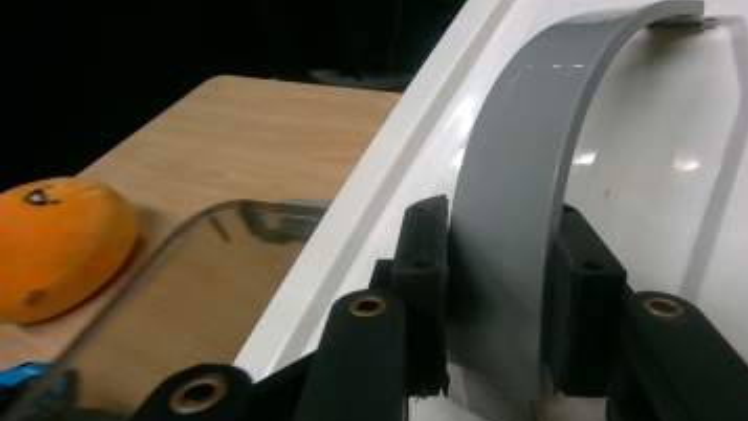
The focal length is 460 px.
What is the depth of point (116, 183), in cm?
56.6
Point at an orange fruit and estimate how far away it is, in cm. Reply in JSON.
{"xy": [57, 241], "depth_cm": 38.1}
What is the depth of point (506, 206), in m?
0.089
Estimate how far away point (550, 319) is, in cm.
8.5
